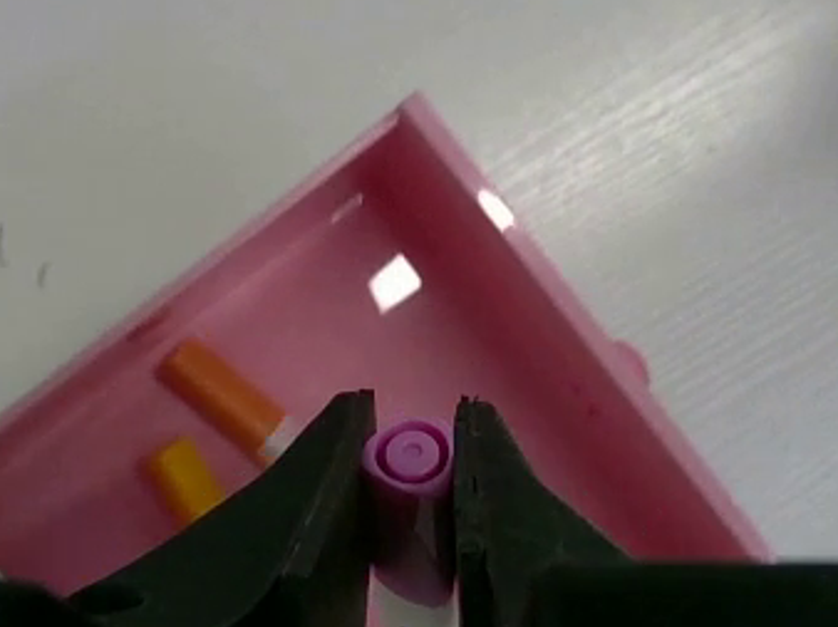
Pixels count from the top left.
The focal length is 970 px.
Relative to my fingertips, how far to the side is the orange-capped highlighter near 199,372 in inches? Round it.

2 in left

how far ahead of the gripper tips is the orange-capped highlighter near 199,372 along its axis
(in inches) Round it.

about 2 in

So how far away from us is the purple cap near 407,459 in this picture in inches? Round it.

about 5 in

